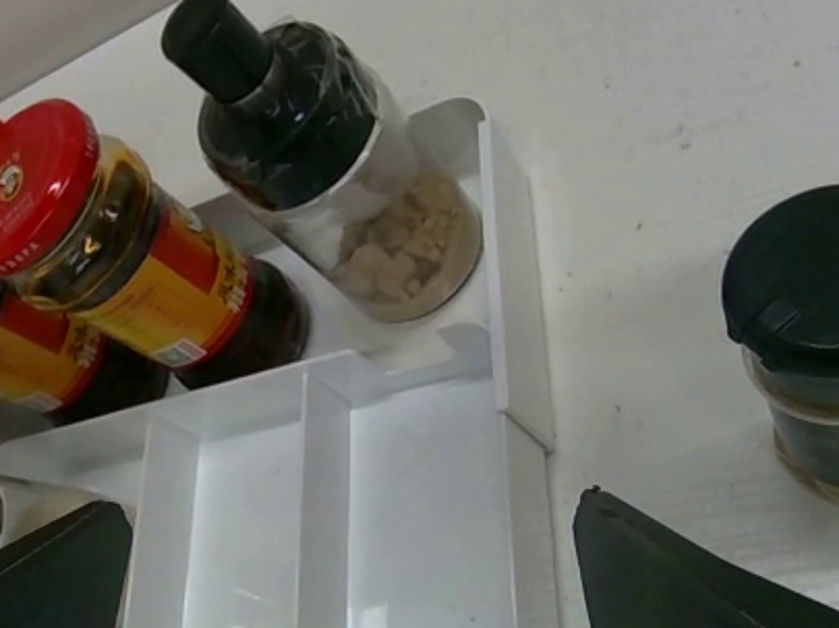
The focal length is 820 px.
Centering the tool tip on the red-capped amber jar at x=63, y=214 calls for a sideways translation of 93 mm to the left.
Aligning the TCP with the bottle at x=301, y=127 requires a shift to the left.
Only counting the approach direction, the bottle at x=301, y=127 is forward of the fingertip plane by 143 mm.
